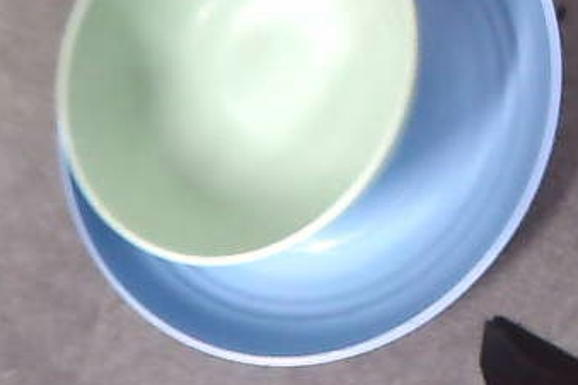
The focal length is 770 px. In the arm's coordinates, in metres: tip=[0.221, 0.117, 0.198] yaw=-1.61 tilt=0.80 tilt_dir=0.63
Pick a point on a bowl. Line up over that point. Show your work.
Bowl: pixel (237, 67)
Spot straight below the gripper: (467, 345)
Offset right in the picture ≈ -0.081 m
Offset up in the picture ≈ 0.111 m
Picture right, in the arm's axes = (cos(yaw), sin(yaw)) = (cos(-1.61), sin(-1.61)) = (-0.039, -0.999)
Picture up, in the arm's axes = (-sin(yaw), cos(yaw)) = (0.999, -0.039)
Move = offset right × picture right + offset up × picture up = -0.081 × (-0.039, -0.999) + 0.111 × (0.999, -0.039) = (0.114, 0.077) m
Goal = tip + move = (0.221, 0.117) + (0.114, 0.077) = (0.335, 0.194) m
Distance to move = √(0.114² + 0.077²) = 0.138 m
Already lined up (within 0.02 m)? 0.138 ≥ 0.02, so no
